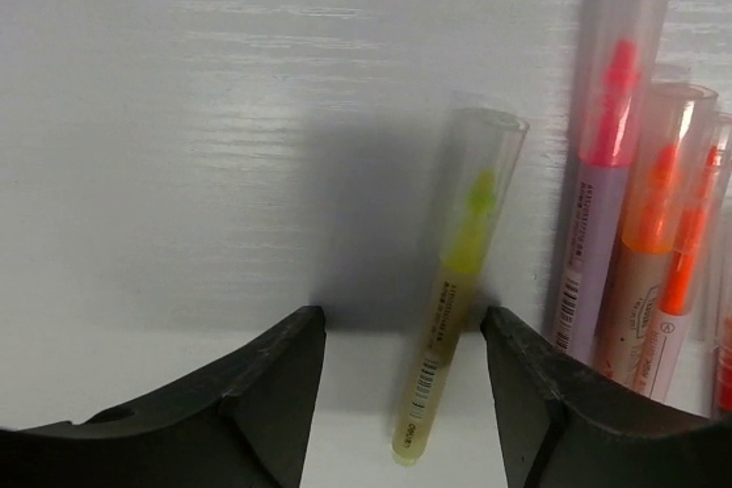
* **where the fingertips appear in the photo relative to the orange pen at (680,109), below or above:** below
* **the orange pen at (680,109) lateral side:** right
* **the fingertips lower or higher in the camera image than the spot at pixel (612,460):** higher
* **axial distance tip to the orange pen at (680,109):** 0.6 inches
